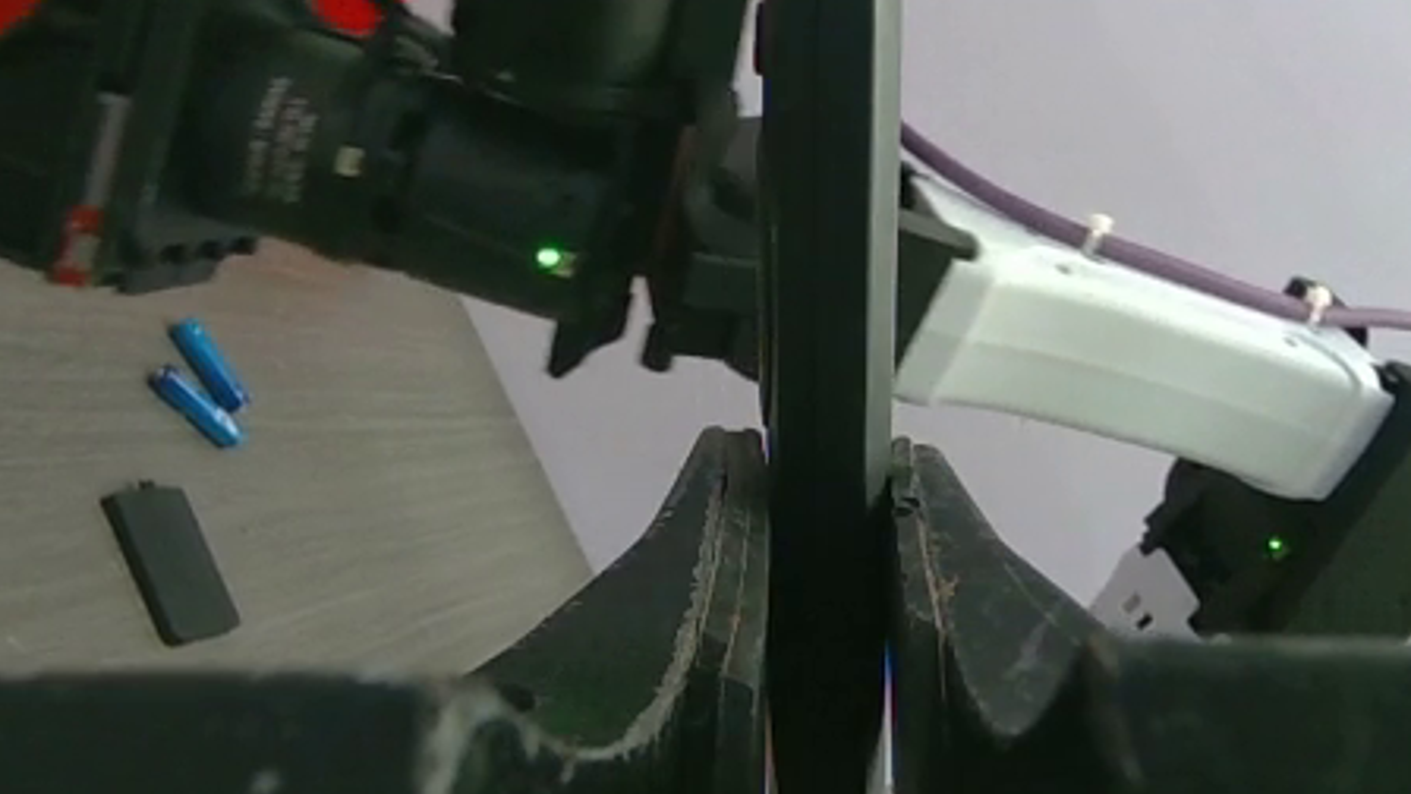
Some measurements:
Whats the length of the small black cover
Report lengths in inches. Leave out the unit.
Answer:
2.2
what is distance of the small black cover to the camera
Report lengths in inches. Leave out the unit.
Answer:
16.7
